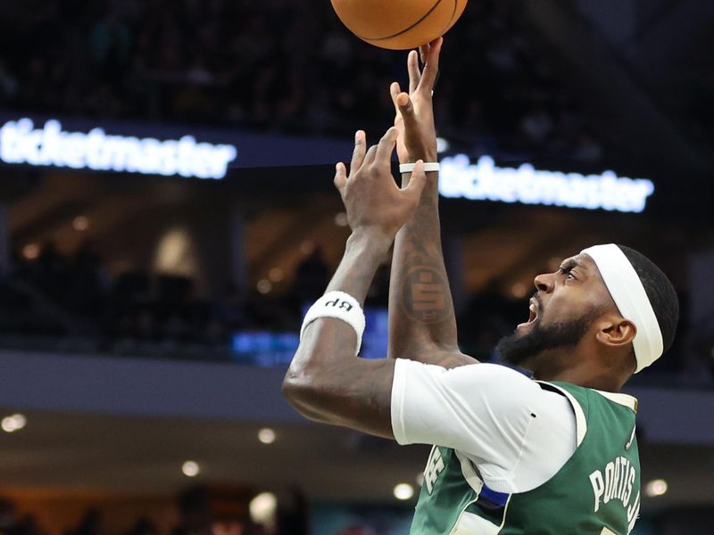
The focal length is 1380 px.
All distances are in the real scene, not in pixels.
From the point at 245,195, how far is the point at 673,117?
20.9 ft

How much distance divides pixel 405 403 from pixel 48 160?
13.7 m

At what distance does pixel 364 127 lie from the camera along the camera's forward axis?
16922 millimetres

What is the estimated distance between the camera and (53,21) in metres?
16.5

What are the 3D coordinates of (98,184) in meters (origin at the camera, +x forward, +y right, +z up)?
(18.17, -3.41, 1.10)

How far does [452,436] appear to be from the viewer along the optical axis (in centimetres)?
252

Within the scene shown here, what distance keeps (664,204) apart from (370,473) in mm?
5530

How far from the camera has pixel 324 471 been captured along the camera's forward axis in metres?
19.1

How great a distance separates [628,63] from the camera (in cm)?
2061

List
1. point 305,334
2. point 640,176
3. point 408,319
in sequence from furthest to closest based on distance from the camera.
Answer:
point 640,176 > point 408,319 > point 305,334

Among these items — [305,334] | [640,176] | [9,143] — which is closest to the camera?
[305,334]

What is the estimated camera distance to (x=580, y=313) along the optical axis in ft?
9.43

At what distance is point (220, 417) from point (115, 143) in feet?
11.4

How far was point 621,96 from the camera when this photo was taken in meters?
20.4

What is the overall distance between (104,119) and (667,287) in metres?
13.3

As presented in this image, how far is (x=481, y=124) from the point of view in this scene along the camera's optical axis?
60.4 feet

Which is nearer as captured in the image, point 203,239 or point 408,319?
point 408,319

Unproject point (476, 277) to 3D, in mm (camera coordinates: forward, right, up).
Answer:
(22922, 1981, -171)

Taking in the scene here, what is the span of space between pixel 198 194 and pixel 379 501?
21.0ft

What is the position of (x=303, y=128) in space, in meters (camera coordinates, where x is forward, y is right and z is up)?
(16.73, -0.66, 1.68)

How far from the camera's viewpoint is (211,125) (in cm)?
1634

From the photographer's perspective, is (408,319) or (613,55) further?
(613,55)

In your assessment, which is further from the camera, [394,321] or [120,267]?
[120,267]
